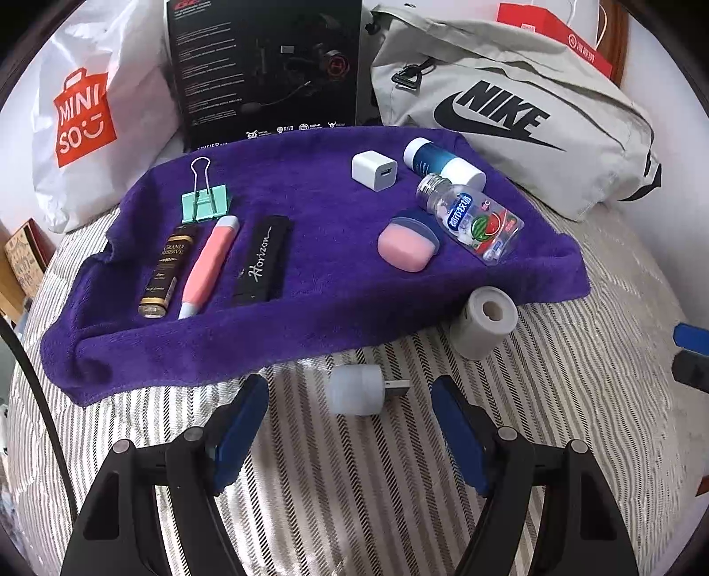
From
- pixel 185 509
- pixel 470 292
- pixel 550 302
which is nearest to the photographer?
pixel 185 509

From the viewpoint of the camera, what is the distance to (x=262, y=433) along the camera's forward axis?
11.5cm

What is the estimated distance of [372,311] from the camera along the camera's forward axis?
4.65 inches

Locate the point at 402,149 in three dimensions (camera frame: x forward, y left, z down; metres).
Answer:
(0.245, -0.053, -0.163)

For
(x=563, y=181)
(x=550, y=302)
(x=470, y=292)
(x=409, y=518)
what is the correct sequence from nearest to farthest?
(x=409, y=518) → (x=470, y=292) → (x=550, y=302) → (x=563, y=181)

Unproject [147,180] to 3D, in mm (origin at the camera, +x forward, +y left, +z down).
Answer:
(188, 198, -124)

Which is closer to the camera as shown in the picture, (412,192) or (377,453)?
(377,453)

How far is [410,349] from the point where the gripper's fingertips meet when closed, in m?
0.036

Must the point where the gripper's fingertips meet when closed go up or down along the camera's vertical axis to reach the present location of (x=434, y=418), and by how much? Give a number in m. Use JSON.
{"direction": "down", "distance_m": 0.020}

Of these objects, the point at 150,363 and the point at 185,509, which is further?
the point at 150,363

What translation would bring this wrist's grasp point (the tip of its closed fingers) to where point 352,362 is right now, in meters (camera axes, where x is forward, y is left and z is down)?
(0.006, -0.001, -0.007)

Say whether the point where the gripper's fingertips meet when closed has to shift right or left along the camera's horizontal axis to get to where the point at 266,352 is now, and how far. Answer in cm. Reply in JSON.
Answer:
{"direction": "left", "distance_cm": 3.9}

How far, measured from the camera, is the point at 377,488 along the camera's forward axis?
0.102 metres

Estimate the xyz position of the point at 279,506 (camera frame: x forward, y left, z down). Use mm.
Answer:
(95, 32, 89)

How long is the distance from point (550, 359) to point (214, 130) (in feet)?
1.289

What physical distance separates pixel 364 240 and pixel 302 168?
0.116 m

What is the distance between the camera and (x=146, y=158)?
20.7 cm

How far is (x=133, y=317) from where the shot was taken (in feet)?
0.449

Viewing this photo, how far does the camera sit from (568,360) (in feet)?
0.448

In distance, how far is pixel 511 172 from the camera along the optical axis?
237 millimetres

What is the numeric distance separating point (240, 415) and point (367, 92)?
14.41 inches

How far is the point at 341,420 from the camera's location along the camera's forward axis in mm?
121

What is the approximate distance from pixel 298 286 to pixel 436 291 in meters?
0.078

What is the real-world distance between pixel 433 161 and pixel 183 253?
8.38 inches

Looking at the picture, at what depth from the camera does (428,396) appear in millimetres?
128

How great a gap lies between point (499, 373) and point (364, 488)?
0.095 meters

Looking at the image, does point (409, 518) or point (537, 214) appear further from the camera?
point (537, 214)
